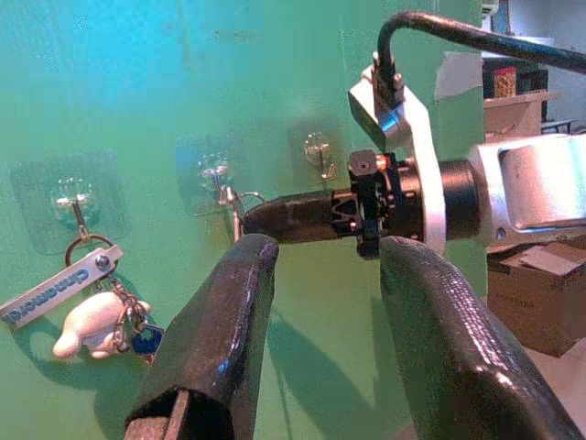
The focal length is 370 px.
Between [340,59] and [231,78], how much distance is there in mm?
103

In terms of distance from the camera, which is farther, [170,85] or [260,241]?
[170,85]

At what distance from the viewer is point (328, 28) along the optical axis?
0.306 m

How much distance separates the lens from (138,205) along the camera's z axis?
24.2cm

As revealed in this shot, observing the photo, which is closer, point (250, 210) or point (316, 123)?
point (250, 210)

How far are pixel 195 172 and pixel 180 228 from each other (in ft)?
0.132

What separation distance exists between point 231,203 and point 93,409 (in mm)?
162

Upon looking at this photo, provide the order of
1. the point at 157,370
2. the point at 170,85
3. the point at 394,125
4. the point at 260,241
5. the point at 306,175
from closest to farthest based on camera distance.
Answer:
the point at 157,370 < the point at 260,241 < the point at 394,125 < the point at 170,85 < the point at 306,175

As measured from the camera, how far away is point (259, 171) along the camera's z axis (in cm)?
28.5

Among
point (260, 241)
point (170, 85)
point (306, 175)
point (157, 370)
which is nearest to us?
point (157, 370)

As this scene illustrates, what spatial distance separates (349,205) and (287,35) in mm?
159

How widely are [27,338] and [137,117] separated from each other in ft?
0.480

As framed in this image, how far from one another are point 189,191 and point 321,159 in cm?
11.6

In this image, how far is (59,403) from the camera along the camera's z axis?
0.229m

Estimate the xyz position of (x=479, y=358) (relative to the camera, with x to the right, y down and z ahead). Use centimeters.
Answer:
(2.9, 2.2, 5.9)

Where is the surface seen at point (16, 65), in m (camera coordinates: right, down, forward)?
(-0.152, -0.084, 0.203)

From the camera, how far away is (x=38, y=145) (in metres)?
0.211

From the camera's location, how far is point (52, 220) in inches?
8.51

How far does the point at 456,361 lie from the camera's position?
2.37 inches

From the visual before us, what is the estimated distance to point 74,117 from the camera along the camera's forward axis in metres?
0.219

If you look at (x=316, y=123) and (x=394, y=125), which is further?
(x=316, y=123)

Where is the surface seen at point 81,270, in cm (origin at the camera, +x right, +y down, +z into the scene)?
(-12.2, 2.9, 21.2)

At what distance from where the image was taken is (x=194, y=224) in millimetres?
262
